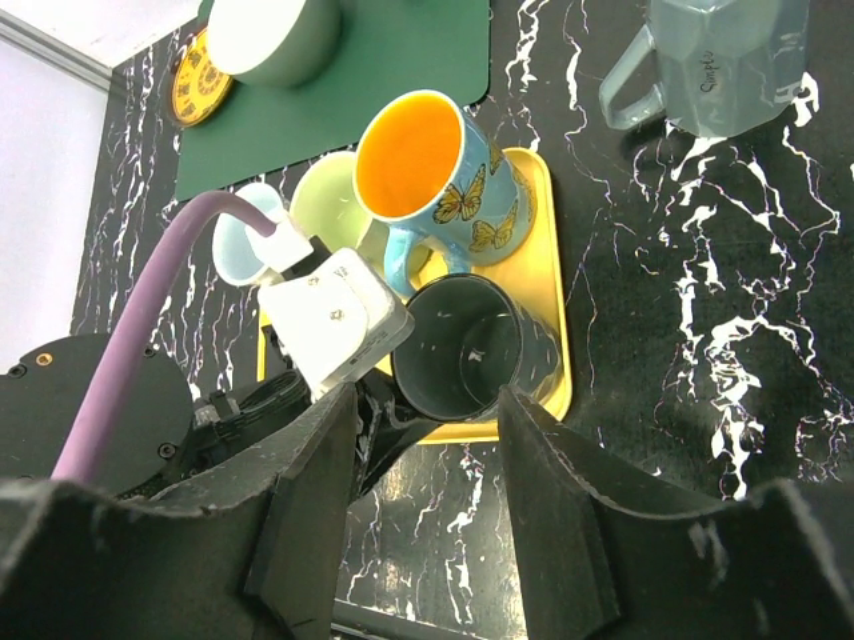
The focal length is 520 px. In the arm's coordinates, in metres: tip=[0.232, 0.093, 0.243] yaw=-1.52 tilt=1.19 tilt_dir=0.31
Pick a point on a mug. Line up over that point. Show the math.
Mug: pixel (431, 176)
Where the gripper would land: (622, 426)
Error right in the picture ≈ -0.103 m
Error up in the picture ≈ 0.180 m
Picture right, in the arm's axes = (cos(yaw), sin(yaw)) = (cos(-1.52), sin(-1.52)) = (0.051, -0.999)
Picture up, in the arm's axes = (-sin(yaw), cos(yaw)) = (0.999, 0.051)
Move = error right * picture right + error up * picture up = -0.103 * (0.051, -0.999) + 0.180 * (0.999, 0.051) = (0.175, 0.112) m
Goal = tip + move = (0.232, 0.093) + (0.175, 0.112) = (0.407, 0.205) m
Distance to move = sqrt(0.175^2 + 0.112^2) = 0.208 m
Lined up before moving (within 0.02 m)? 0.208 >= 0.02, so no
